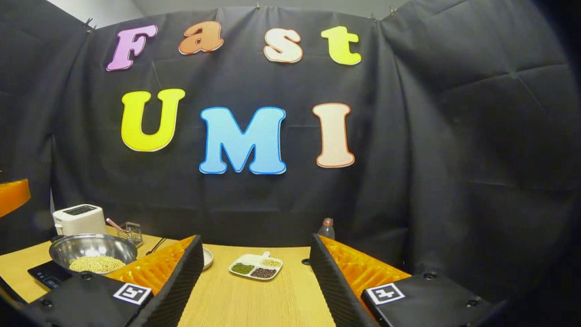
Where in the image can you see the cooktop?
(49, 272)

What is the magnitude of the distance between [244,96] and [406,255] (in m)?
1.08

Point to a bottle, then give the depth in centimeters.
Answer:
[326, 229], 65.8 centimeters

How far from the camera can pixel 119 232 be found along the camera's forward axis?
0.60 m

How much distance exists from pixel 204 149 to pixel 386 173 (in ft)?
2.59

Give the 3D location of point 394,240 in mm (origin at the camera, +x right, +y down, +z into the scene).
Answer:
(500, 413, 895)

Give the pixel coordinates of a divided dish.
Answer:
(257, 268)

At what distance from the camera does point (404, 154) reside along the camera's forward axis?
2.877 ft

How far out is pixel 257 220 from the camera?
2.858ft

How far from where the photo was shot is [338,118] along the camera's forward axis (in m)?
0.92

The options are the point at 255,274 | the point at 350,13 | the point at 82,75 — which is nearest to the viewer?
the point at 255,274

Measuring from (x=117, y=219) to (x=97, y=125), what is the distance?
0.54 m

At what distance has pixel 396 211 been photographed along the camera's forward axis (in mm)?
887

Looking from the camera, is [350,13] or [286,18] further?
[350,13]

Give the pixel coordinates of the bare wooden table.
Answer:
[244,325]

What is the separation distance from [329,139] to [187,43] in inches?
34.51

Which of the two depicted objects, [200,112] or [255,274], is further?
[200,112]

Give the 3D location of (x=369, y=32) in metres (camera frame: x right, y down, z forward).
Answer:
(0.482, -0.816, 0.972)

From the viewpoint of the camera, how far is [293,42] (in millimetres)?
922

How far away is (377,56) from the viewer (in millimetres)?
947

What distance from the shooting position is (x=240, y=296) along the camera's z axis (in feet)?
1.61
